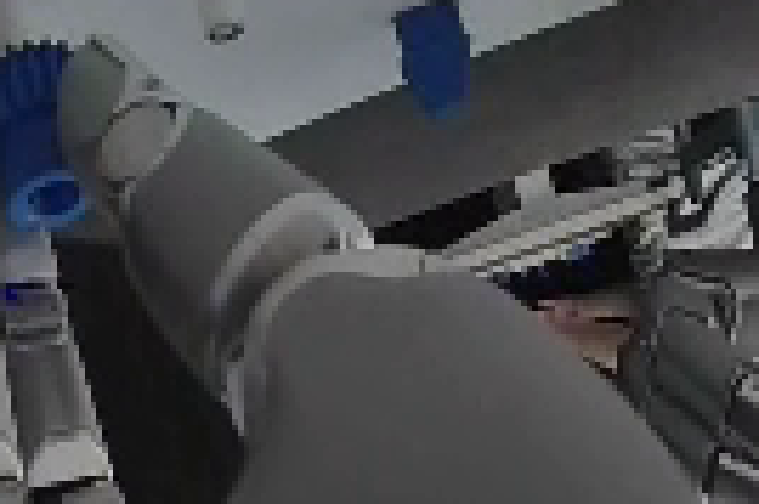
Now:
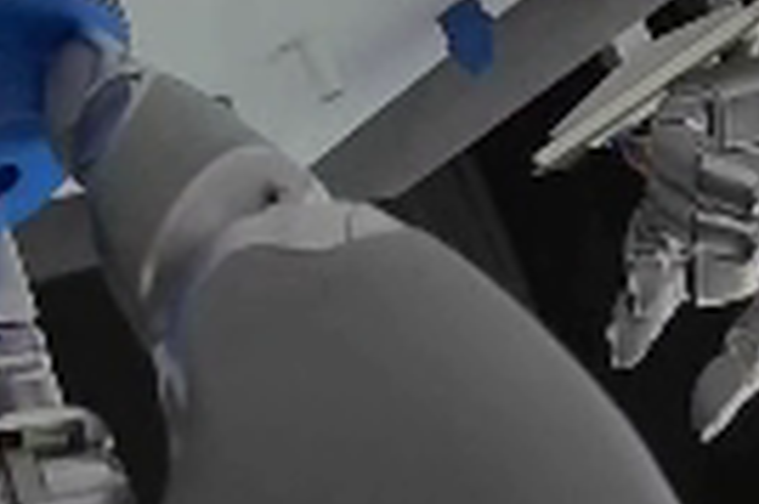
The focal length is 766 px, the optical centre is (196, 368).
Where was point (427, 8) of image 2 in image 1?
[384, 2]
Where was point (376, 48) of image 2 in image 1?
[303, 22]
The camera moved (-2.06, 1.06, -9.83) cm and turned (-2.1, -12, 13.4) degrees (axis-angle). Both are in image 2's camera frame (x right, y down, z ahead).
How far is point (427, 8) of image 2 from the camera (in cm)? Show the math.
In image 1: (384, 2)
Lens distortion: too large to triangulate
Depth by eye: about 26.2 cm
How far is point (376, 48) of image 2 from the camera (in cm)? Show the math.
In image 1: (303, 22)
Lens distortion: too large to triangulate
Depth by eye: about 27.1 cm
